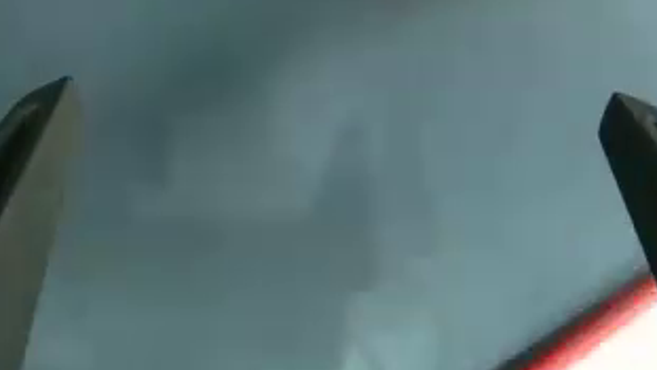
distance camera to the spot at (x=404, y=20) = 277 millimetres.
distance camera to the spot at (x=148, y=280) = 226 millimetres.
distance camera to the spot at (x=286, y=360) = 230 millimetres.
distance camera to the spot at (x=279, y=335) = 231 millimetres.
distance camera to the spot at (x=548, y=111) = 282 millimetres.
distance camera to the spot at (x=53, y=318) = 217 millimetres.
